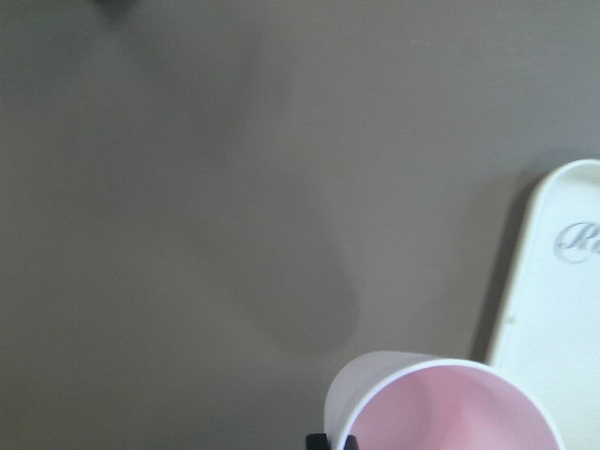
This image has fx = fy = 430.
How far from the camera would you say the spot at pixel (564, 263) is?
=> Approximately 275 millimeters
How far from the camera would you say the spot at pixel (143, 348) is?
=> Approximately 255 millimeters
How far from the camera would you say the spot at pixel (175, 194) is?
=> Approximately 252 millimeters
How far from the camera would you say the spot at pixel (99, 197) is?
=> Approximately 248 millimeters
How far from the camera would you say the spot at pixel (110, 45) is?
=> Approximately 244 millimeters
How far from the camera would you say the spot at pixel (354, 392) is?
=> Approximately 184 millimeters
